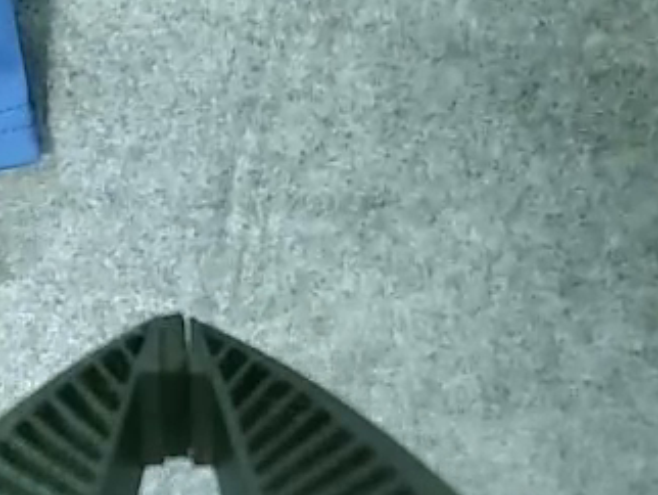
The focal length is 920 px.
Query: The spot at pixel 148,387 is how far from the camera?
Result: The spot at pixel 148,387 sits about 114 mm away.
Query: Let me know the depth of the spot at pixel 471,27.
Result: Roughly 263 mm from the viewpoint.
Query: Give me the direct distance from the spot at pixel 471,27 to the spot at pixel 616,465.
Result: approx 130 mm
